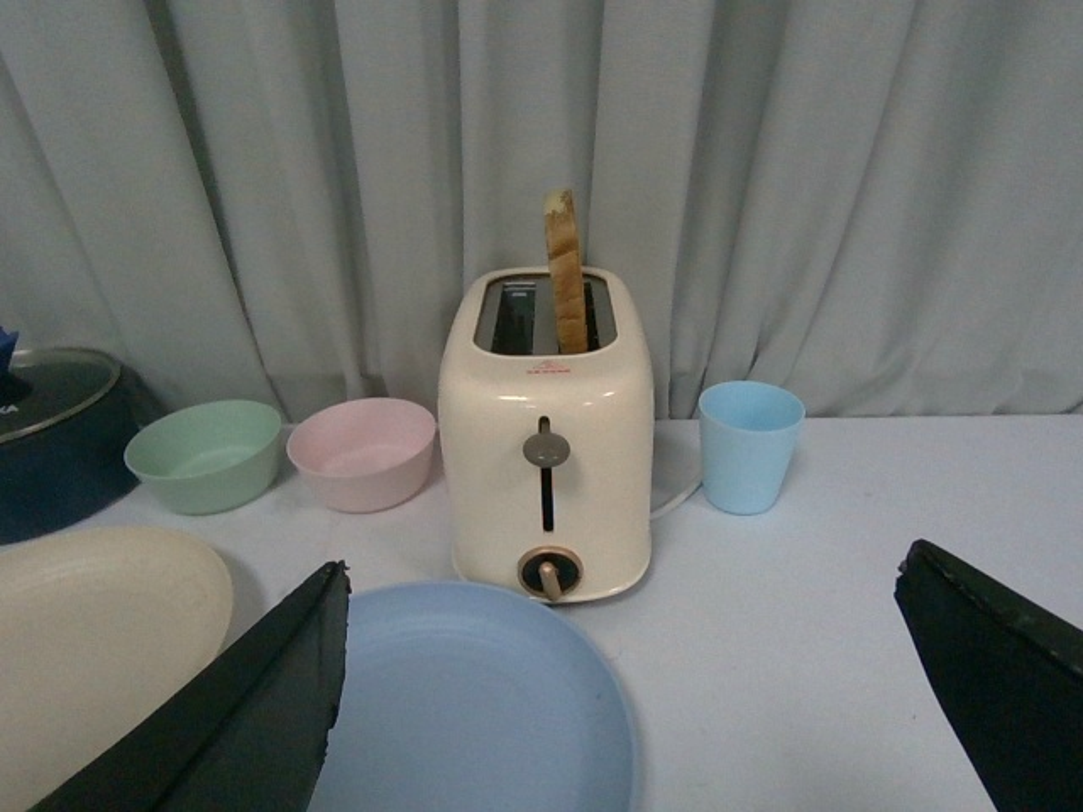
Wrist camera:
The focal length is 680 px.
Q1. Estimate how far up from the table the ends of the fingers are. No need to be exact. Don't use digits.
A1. Twenty-six centimetres

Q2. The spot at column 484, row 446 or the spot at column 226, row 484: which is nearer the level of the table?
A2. The spot at column 226, row 484

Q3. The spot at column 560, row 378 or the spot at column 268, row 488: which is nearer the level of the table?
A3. The spot at column 268, row 488

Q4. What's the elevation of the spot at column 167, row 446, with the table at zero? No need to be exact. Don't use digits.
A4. Three centimetres

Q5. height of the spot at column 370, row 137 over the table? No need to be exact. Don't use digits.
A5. Twenty-six centimetres

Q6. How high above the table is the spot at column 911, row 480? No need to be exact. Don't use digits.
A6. Zero centimetres

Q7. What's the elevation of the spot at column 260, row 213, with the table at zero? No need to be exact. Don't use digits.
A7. Twenty centimetres

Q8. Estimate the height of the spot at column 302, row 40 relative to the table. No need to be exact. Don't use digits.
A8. Thirty-two centimetres

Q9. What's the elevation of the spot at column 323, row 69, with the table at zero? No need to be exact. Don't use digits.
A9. Thirty centimetres

